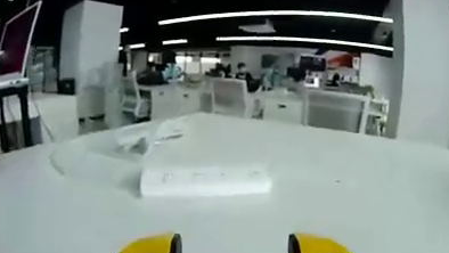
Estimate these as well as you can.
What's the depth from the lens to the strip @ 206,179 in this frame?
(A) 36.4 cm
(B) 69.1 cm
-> (A) 36.4 cm
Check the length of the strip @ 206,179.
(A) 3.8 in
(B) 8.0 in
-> (B) 8.0 in
